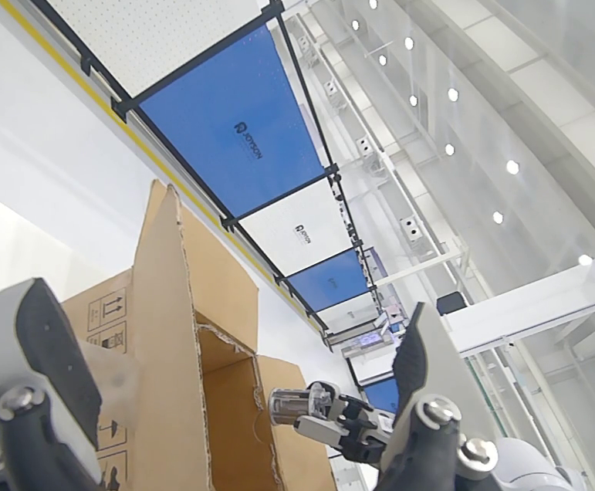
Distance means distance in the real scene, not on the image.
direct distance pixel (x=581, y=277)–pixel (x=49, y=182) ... 6013 millimetres
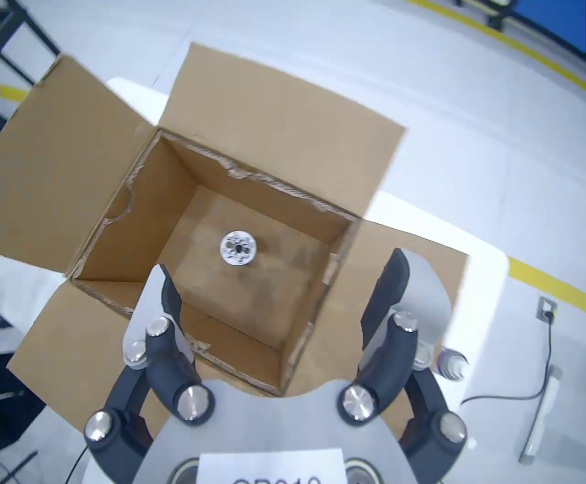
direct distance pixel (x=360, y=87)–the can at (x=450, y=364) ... 1400 millimetres
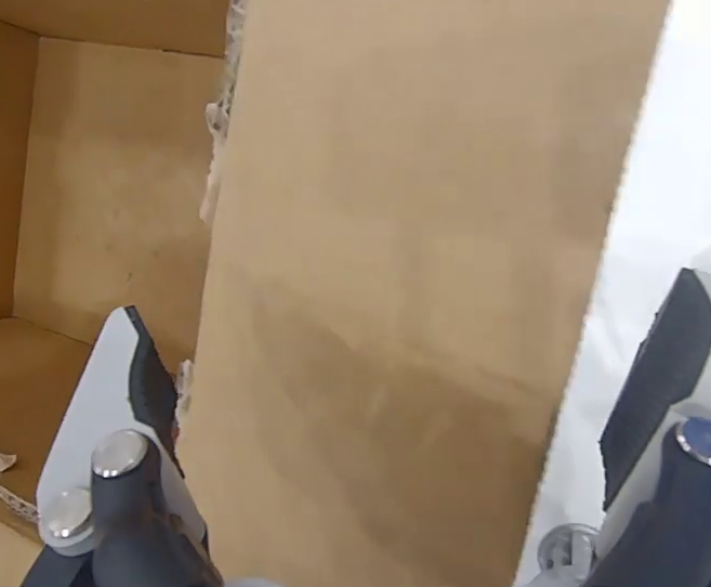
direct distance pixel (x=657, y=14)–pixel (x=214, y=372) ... 152 millimetres
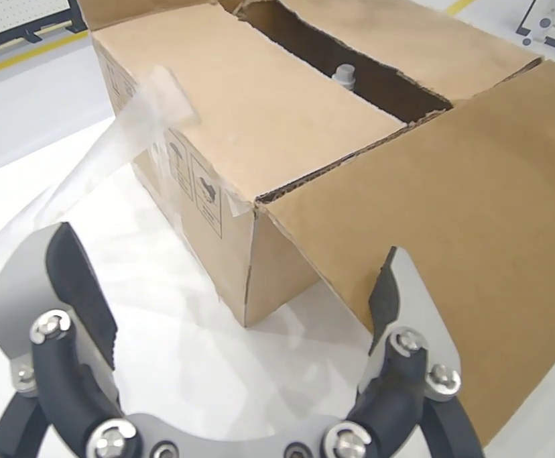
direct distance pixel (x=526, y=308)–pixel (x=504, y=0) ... 3871 millimetres
